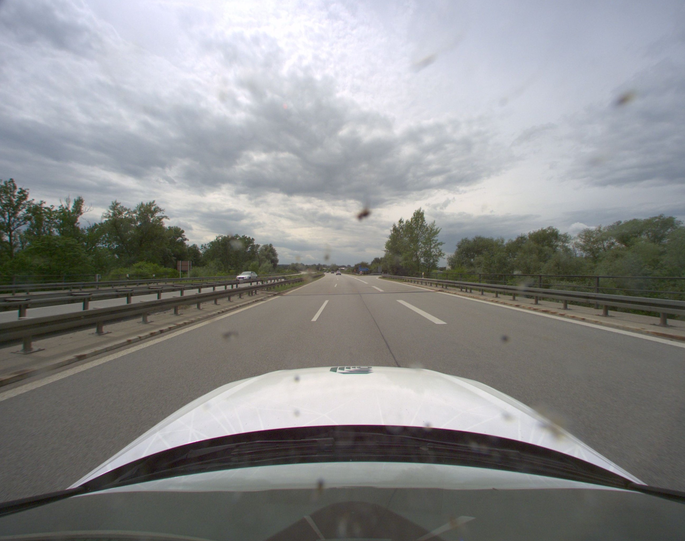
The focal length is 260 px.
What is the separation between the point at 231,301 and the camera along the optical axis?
42.2ft

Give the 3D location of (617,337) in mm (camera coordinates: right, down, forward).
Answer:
(5836, 1396, 5329)

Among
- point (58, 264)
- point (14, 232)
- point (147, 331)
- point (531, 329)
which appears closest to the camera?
point (531, 329)

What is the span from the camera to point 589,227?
46902mm

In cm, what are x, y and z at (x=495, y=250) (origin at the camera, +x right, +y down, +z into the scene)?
(3705, -473, 6115)

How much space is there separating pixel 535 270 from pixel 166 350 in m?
56.6

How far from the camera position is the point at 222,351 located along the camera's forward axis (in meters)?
5.23

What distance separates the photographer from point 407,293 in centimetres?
1693

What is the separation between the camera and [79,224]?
5958 cm

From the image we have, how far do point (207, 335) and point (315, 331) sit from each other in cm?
281

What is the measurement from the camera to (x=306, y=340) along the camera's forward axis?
5.94 m

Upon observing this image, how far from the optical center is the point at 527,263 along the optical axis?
4771 centimetres

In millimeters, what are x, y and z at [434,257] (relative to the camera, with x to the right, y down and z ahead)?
(13940, -1904, 38401)

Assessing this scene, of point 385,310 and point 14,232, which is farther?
point 14,232

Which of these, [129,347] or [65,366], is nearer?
[65,366]

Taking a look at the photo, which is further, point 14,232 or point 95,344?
point 14,232

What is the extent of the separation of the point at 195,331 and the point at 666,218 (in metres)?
67.7

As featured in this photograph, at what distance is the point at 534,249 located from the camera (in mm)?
47713

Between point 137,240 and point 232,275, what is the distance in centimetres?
2368

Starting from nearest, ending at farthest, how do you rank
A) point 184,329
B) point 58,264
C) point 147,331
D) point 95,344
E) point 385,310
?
point 95,344 < point 147,331 < point 184,329 < point 385,310 < point 58,264

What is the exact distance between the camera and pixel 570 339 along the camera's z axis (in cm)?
527

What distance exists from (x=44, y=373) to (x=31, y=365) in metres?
0.37

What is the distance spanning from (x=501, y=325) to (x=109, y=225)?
74.6 metres
